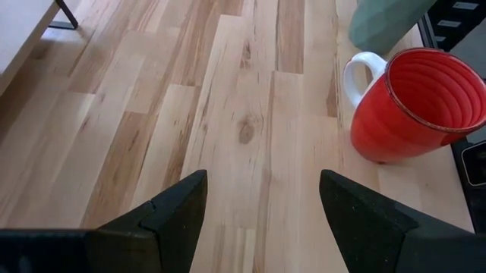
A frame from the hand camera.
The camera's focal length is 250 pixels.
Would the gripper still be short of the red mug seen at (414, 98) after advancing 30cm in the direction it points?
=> no
